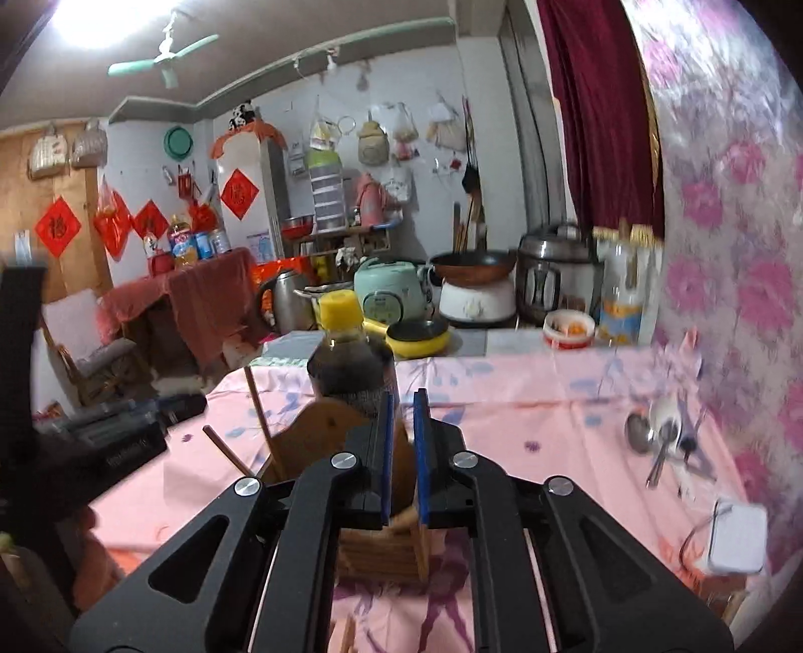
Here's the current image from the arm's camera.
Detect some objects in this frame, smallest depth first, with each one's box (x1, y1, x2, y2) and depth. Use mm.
1. wooden utensil holder: [204, 367, 430, 584]; 201 mm
2. dark bottle yellow cap: [319, 290, 363, 331]; 235 mm
3. metal spoon: [624, 413, 655, 455]; 323 mm
4. clear plastic oil bottle: [598, 220, 644, 345]; 561 mm
5. red white bowl: [543, 309, 596, 350]; 588 mm
6. yellow frying pan: [363, 317, 450, 359]; 692 mm
7. brown frying pan: [430, 251, 516, 287]; 785 mm
8. green rice cooker: [354, 258, 428, 324]; 859 mm
9. stainless steel kettle: [254, 269, 316, 335]; 985 mm

